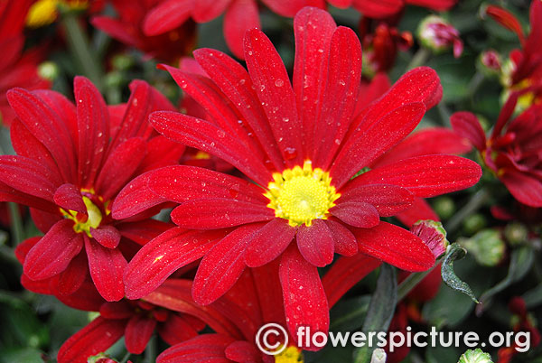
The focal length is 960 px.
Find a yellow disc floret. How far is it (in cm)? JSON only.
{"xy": [302, 194], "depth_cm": 17.4}
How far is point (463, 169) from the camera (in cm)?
15.7
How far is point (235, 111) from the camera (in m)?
0.172
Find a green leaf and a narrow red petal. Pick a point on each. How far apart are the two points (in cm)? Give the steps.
Green leaf: at (512, 275), depth: about 20.2 cm
Narrow red petal: at (338, 97), depth: about 16.9 cm
Difference across the image: about 5.2 cm
Depth difference = 20.2 - 16.9 = 3.3 cm
Distance = sqrt(difference across the image^2 + depth difference^2) = sqrt(5.2^2 + 3.3^2) = 6.2 cm
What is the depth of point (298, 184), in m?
0.177
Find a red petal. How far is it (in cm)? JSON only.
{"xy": [313, 65], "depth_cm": 17.1}
